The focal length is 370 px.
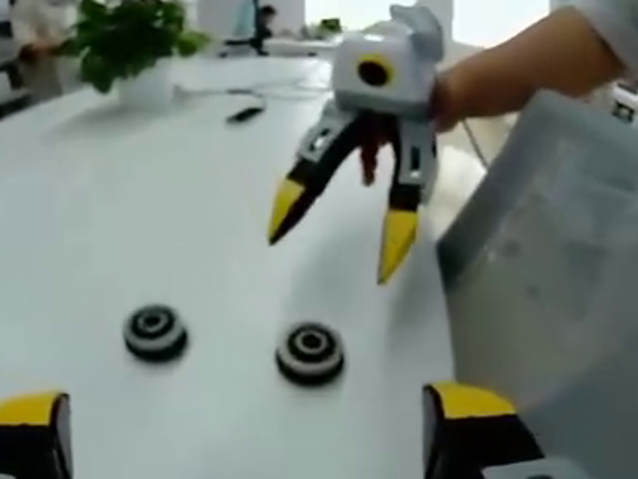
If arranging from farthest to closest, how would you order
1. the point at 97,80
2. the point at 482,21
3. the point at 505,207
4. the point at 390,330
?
the point at 482,21
the point at 97,80
the point at 505,207
the point at 390,330

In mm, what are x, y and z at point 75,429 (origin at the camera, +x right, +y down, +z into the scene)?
(-137, 118, 163)

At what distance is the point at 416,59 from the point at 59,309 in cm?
33.2

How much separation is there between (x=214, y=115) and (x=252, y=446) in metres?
0.68

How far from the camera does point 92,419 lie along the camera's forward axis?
173 mm

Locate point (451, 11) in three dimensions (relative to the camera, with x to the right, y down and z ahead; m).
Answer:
(1.944, -2.952, 4.056)

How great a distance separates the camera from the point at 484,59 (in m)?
0.30

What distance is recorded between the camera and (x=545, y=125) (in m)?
0.27

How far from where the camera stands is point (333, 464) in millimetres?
177

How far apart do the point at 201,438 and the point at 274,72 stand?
1311mm

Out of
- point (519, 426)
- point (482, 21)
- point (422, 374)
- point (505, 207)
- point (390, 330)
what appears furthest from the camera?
point (482, 21)

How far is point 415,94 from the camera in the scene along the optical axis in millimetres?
245

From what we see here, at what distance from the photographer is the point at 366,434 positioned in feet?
0.64

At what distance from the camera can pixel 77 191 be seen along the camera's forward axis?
407 millimetres

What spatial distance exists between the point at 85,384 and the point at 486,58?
0.43 meters

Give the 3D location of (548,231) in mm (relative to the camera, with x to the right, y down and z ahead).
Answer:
(187, -4, 256)

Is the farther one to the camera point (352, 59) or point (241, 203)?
point (241, 203)

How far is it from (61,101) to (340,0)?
433.3cm

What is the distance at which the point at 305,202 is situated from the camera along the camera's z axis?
26.9cm

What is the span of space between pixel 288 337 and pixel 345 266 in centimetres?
11.2

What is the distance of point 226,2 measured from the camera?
4.07 metres

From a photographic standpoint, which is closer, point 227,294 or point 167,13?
point 227,294

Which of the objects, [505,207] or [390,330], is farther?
[505,207]
